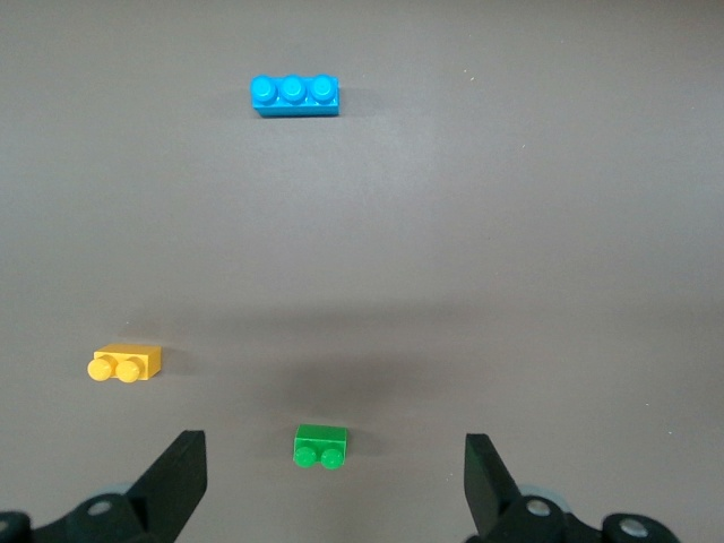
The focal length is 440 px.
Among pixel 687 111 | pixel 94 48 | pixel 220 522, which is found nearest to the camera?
pixel 94 48

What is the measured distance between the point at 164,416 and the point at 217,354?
0.109 m

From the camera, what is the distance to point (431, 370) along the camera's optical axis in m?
0.562

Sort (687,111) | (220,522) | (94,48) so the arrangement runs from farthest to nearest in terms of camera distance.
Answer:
(220,522)
(687,111)
(94,48)

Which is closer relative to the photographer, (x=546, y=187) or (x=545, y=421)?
(x=546, y=187)

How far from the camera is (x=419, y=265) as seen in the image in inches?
21.39

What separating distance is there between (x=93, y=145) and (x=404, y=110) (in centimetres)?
36.8

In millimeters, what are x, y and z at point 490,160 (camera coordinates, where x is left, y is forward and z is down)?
(-151, 529, -141)

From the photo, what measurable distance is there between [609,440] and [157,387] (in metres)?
0.597

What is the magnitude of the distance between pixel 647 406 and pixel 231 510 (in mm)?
572

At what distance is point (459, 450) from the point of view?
0.579 meters

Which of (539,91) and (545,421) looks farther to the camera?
(545,421)

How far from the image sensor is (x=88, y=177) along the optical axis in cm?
51.5

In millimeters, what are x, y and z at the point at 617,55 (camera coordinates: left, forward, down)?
(-300, 518, -263)

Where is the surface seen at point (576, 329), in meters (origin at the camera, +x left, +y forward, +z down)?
(-0.272, 0.562, 0.069)

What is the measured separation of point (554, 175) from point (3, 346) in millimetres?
711

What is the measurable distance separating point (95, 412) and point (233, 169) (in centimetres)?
35.6

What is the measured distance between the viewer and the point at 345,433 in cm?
55.8

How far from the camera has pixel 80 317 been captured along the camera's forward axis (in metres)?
0.537

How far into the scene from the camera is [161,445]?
0.563 metres

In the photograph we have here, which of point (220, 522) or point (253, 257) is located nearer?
point (253, 257)

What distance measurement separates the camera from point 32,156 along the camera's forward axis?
0.509 metres

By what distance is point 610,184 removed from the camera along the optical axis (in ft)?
1.766
